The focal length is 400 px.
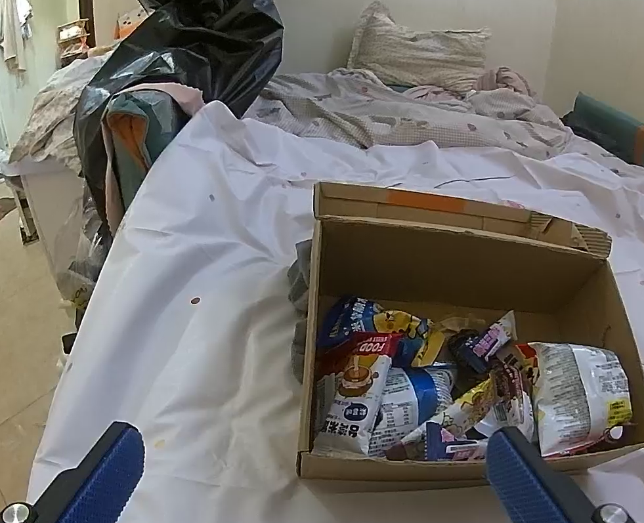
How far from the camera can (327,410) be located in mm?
292

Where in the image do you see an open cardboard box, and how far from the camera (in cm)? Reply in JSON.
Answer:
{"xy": [443, 271], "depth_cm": 35.2}

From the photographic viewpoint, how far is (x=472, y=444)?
9.21 inches

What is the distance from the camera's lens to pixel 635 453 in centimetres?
27.4

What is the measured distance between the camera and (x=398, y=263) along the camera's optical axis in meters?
0.35

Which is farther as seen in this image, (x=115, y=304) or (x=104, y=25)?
(x=104, y=25)

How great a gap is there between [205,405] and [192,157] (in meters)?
0.36

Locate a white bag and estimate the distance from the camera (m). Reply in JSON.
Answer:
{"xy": [584, 397], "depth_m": 0.243}

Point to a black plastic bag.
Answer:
(193, 21)

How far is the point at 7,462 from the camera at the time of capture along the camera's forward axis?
66.8 cm

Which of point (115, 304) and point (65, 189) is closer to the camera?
point (115, 304)

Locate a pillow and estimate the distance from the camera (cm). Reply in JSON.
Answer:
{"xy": [415, 49], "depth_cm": 142.4}

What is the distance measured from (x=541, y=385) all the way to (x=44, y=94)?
3.290 feet

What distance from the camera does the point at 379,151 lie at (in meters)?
0.91

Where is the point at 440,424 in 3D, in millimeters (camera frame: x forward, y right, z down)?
(244, 80, 106)

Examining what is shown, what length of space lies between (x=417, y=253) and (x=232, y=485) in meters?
0.24

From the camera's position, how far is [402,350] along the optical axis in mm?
313

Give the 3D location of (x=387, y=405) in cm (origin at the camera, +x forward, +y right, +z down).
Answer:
(26.9, 4.7, 10.1)

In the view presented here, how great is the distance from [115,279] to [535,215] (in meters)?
0.52

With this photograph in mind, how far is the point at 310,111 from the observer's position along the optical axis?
1.01m

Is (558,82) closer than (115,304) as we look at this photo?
No
